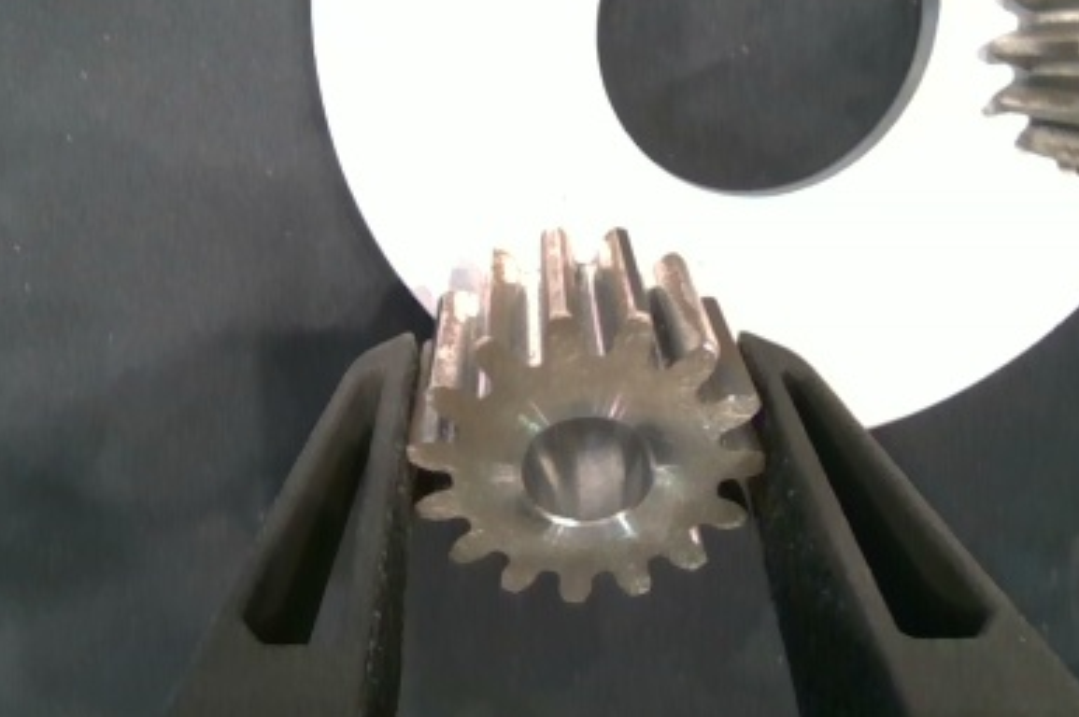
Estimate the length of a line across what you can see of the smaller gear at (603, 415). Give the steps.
Real size ~ 3.8 cm
Edge pixels: (416, 415), (752, 415)
Size in the image = 752 - 416 = 336 px
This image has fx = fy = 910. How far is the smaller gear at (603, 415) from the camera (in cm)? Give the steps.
Distance = focal length * real size / size in the image = 910 * 3.8 / 336 = 10.3 cm
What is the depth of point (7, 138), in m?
0.16
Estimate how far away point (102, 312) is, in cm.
16.6
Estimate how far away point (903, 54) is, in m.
0.14
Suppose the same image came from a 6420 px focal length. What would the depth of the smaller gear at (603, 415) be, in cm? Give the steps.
Distance = focal length * real size / size in the image = 6420 * 3.8 / 336 = 72.6 cm
